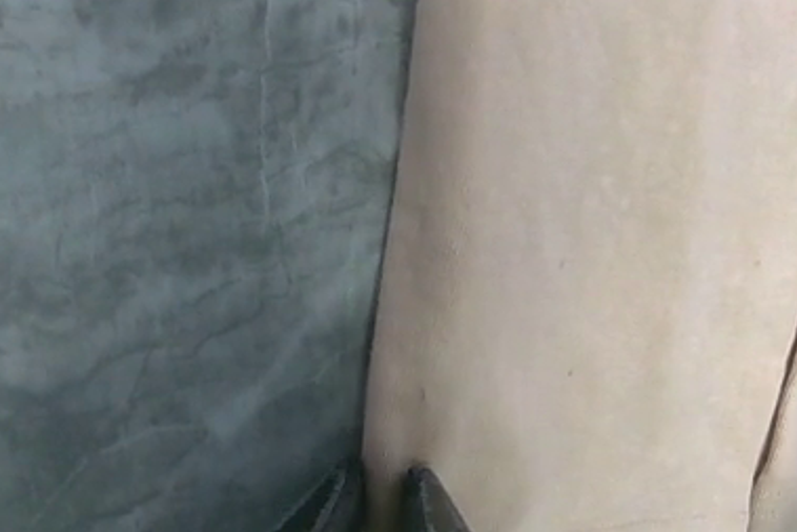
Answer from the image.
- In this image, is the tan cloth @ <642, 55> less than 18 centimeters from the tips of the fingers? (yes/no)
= Yes.
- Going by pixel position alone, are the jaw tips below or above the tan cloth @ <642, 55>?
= Below.
